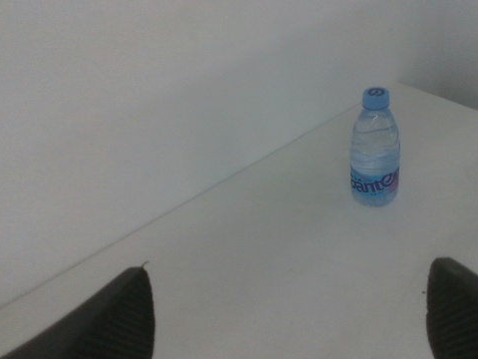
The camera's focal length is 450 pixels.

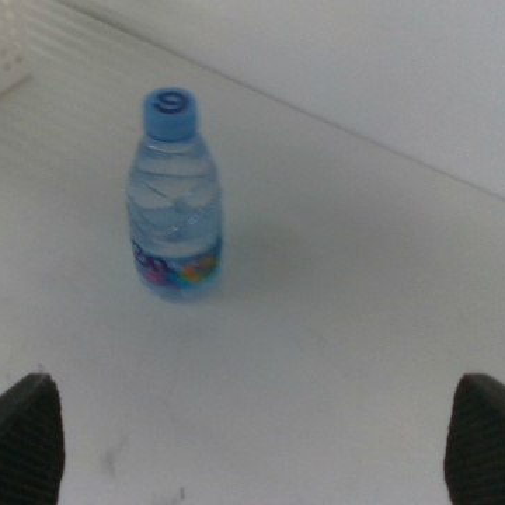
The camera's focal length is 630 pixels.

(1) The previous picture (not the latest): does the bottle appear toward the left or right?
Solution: Right
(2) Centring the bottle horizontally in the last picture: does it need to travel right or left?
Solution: Right
